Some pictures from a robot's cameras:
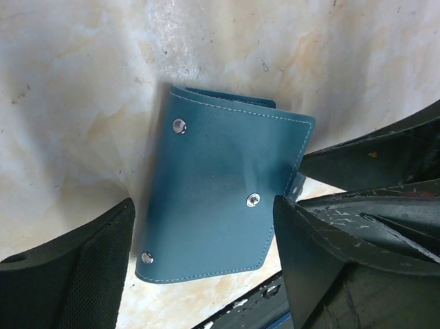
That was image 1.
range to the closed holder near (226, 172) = 15.2 centimetres
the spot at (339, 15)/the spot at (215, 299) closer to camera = The spot at (339, 15)
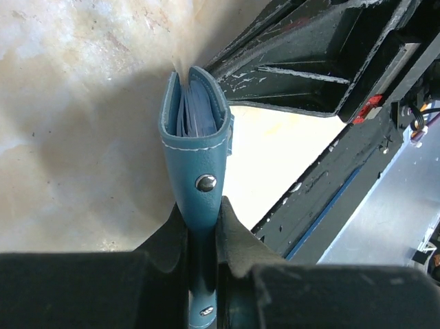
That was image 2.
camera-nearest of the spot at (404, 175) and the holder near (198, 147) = The holder near (198, 147)
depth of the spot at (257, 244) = 8.9 centimetres
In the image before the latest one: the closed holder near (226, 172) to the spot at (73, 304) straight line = 9.2 centimetres
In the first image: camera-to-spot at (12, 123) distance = 10.8 centimetres
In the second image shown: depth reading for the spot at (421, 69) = 14.4 centimetres
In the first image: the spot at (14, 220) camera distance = 12.3 centimetres
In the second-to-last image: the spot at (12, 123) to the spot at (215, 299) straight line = 18.4 centimetres
